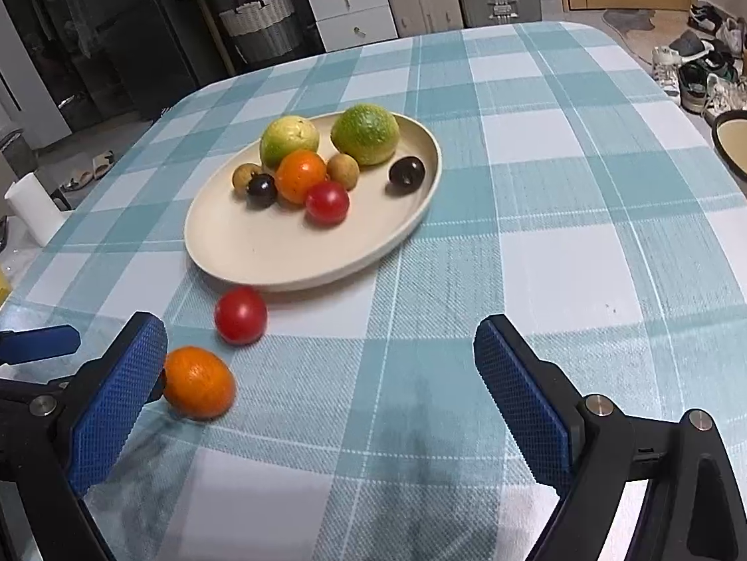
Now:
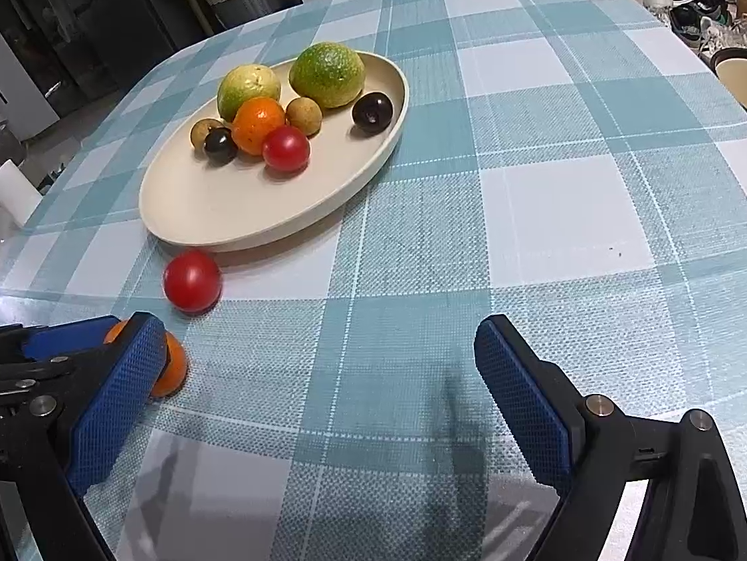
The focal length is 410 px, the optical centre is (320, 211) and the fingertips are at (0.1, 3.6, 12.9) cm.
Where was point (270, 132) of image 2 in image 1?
[314, 185]
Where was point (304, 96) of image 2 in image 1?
[344, 152]
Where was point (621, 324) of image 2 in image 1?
[612, 367]
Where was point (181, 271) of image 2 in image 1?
[231, 306]
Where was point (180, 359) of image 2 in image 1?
[227, 383]
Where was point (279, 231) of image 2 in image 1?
[324, 277]
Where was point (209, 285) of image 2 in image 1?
[257, 321]
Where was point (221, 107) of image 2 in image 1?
[264, 154]
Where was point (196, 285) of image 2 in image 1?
[246, 320]
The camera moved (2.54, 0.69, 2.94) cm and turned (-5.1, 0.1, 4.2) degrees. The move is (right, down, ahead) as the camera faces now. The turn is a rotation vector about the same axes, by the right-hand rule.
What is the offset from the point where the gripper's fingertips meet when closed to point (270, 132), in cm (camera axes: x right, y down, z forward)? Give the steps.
Same point in image 1: (314, 185)
Lens distortion: small
Without the rotation = (314, 185) rotated by (5.1, -0.1, -4.2) degrees = (310, 149)
Parallax in x = 310 - 270 = 40 px
Pixels from centre = 310 - 320 = -10 px
Depth = (focal length * move right - pixels from centre * move ahead) / parallax = (410 * 2.54 - (-10) * 2.94) / 40 = (1041.4 - (-29.4)) / 40 = 1070.8 / 40 = 26.8 cm
Right of the camera = (x - centre x) * depth / focal length = (270 - 320) * 26.8 / 410 = -3.3 cm
Down from the camera = (y - centre y) * depth / focal length = (132 - 211) * 26.8 / 410 = -5.2 cm
Offset = (right, down, depth) - fingertips = (-3.3, -5.2, 26.8) - (0.1, 3.6, 12.9) = (-3.4, -8.8, 13.9) cm
Between the fingers? no
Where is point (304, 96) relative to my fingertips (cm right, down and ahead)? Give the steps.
Same point in image 1: (344, 152)
Lens distortion: small
Without the rotation = (344, 152) rotated by (5.1, -0.1, -4.2) degrees = (338, 113)
Parallax in x = 338 - 304 = 34 px
Pixels from centre = 338 - 320 = 18 px
Depth = (focal length * move right - pixels from centre * move ahead) / parallax = (410 * 2.54 - 18 * 2.94) / 34 = (1041.4 - 52.92) / 34 = 988.48 / 34 = 29.1 cm
Right of the camera ≈ -1.2 cm
Down from the camera ≈ -8.4 cm
Offset = (right, down, depth) - fingertips = (-1.2, -8.4, 29.1) - (0.1, 3.6, 12.9) = (-1.3, -12.0, 16.2) cm
Between the fingers? no
